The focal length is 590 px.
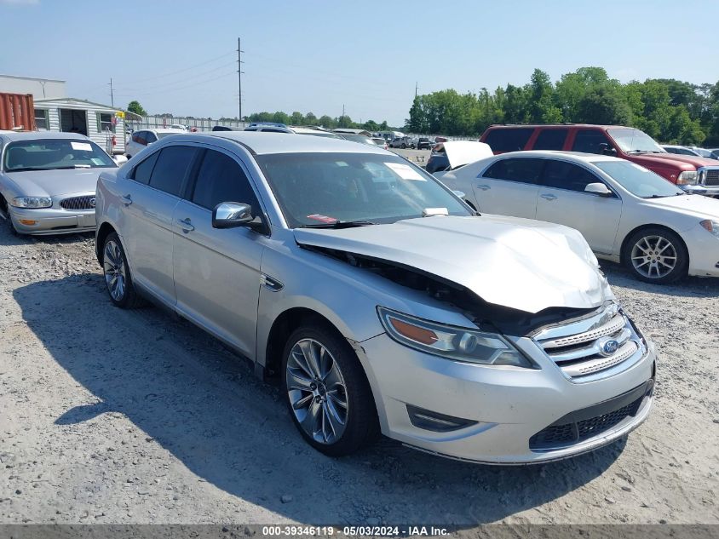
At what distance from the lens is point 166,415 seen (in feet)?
12.5

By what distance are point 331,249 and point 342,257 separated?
0.26 feet

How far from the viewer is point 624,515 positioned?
2.96 m

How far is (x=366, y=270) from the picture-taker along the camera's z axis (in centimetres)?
326

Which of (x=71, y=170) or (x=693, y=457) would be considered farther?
(x=71, y=170)

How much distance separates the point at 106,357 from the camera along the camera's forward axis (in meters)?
4.68

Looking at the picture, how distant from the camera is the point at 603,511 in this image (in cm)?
298

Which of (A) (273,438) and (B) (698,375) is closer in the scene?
(A) (273,438)

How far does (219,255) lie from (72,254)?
16.4ft

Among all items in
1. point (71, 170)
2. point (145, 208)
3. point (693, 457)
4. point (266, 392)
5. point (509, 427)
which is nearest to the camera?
point (509, 427)

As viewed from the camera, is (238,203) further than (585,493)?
Yes

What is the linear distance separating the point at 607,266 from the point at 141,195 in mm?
6420

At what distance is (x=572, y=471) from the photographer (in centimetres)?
330

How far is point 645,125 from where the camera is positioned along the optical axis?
3008 inches

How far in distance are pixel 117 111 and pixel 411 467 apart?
30.1 metres

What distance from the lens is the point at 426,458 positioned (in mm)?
3416

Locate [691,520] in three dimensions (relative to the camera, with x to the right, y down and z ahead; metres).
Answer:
(1.65, 1.25, 2.94)

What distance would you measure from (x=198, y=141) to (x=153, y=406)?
7.01 feet

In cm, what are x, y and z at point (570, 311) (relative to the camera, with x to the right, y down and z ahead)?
(111, 22, 312)

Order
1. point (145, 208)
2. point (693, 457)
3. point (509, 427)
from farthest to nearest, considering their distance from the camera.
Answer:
point (145, 208) > point (693, 457) > point (509, 427)

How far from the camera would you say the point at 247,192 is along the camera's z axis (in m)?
4.04

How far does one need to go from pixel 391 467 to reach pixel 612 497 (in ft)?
3.83

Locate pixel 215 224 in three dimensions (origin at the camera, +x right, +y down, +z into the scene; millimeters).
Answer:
(-884, -278, 3639)
